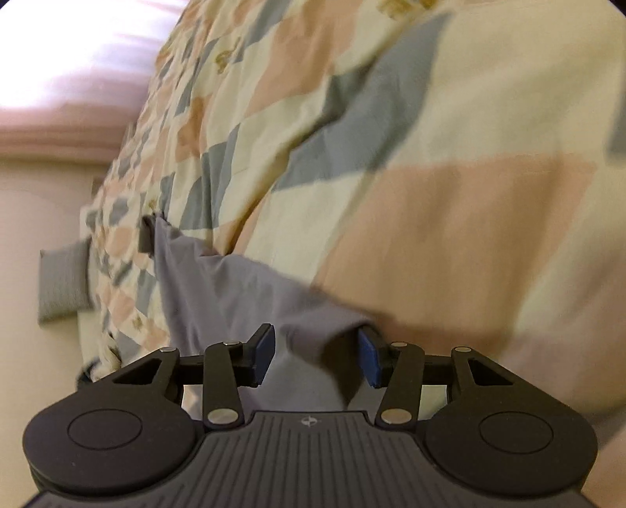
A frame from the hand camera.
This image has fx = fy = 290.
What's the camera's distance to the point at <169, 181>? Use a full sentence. From where the picture was taken, the point at <169, 181> is about 0.521 m away.
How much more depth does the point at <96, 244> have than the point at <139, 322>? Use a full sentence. The camera's distance to the point at <96, 244> is greater than its distance to the point at <139, 322> by 0.443 m.
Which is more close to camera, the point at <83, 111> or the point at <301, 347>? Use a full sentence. Depth-wise, of the point at <83, 111> and the point at <301, 347>, the nearer is the point at <301, 347>.
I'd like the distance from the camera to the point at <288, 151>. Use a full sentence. The depth of the point at <288, 151> is 0.261 m.
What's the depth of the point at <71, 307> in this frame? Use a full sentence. The distance between the lens and the point at <71, 307> is 1.131 m.
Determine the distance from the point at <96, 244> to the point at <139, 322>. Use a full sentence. The segment joining the point at <96, 244> and the point at <139, 322> has a length of 0.771 m.
